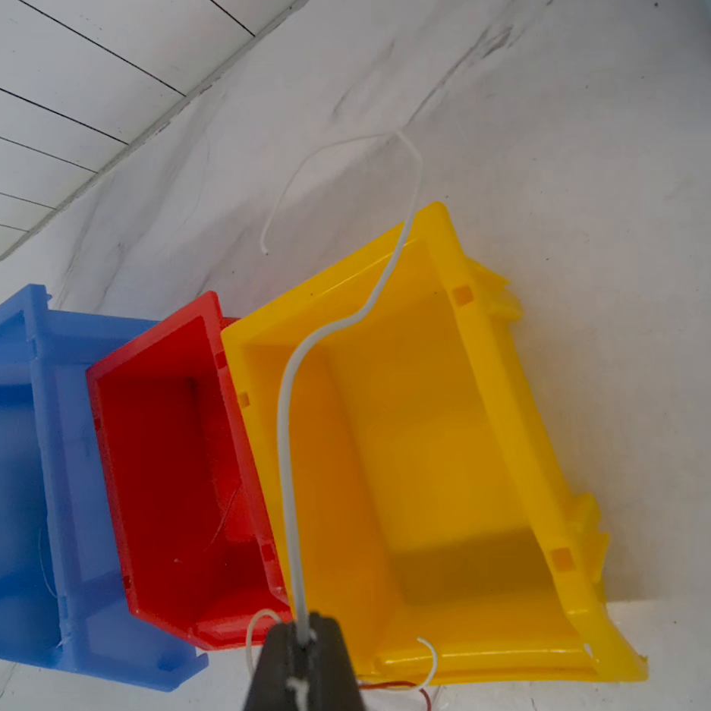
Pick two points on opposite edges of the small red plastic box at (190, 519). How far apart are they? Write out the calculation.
Physical size ≈ 18.7 cm
Edge pixels: (151, 329), (217, 649)
Size in the image = sqrt((217 - 151)^2 + (649 - 329)^2) = 327 px
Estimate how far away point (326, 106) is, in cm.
31.0
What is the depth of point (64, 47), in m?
0.348
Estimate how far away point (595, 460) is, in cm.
22.6
